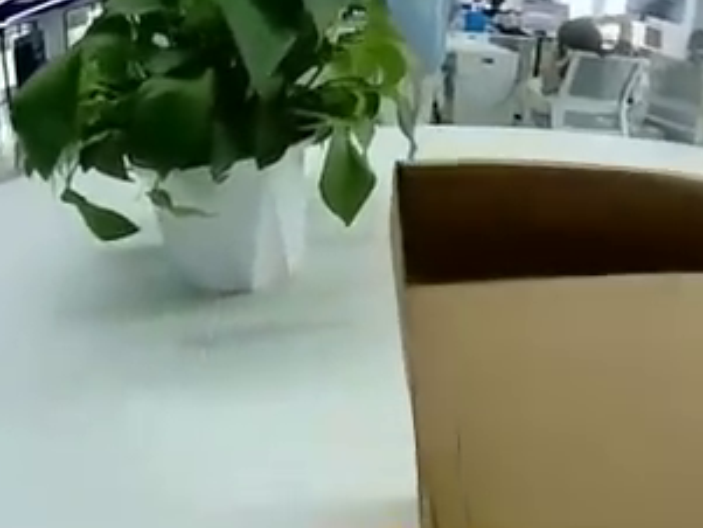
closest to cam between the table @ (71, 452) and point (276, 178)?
The table @ (71, 452) is closer to the camera.
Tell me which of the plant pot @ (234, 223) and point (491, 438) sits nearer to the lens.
Point (491, 438), it seems.
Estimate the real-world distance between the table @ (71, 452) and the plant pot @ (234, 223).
Approximately 222 mm.
